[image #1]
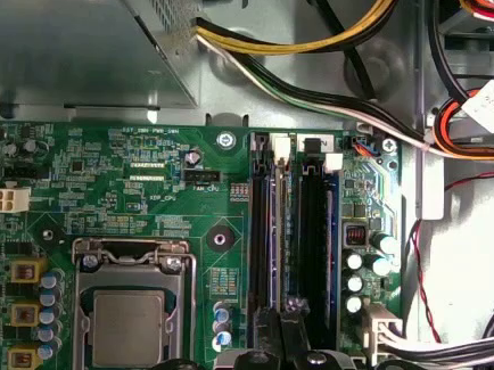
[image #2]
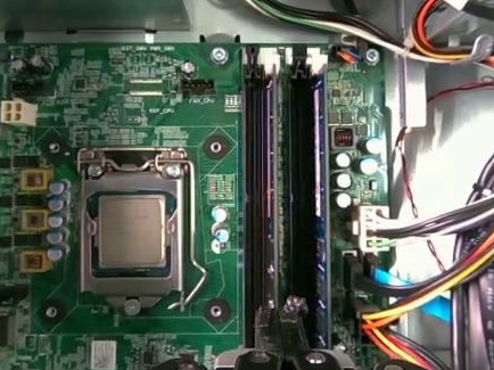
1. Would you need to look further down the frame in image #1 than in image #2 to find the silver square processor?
yes
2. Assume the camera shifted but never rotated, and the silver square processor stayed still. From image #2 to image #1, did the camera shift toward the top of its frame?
yes
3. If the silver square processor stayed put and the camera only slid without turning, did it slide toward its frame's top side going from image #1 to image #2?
no
